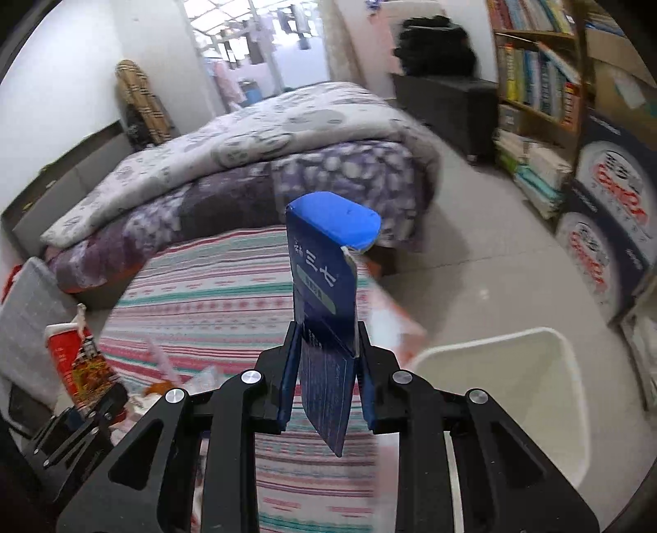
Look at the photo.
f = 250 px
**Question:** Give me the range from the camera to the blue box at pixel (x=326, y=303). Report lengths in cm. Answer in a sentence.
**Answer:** Along the camera's viewing axis, the blue box at pixel (x=326, y=303) is 8.7 centimeters out.

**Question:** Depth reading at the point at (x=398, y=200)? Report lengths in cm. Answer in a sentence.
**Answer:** Relative to the camera, the point at (x=398, y=200) sits at a depth of 45.0 centimeters.

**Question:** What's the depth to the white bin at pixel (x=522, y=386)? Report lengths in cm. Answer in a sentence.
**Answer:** The distance between the lens and the white bin at pixel (x=522, y=386) is 22.5 centimeters.

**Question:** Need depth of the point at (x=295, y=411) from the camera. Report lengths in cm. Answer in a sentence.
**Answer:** The point at (x=295, y=411) is at a depth of 24.2 centimeters.

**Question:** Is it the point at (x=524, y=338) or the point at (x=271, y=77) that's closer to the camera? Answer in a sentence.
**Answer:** Looking at the point at (x=524, y=338) and the point at (x=271, y=77), what sits nearer the lens is the point at (x=524, y=338).

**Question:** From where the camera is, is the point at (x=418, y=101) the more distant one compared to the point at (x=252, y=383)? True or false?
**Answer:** true

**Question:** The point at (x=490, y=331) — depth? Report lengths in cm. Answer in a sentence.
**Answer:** From the lens, the point at (x=490, y=331) is about 49.5 centimeters away.

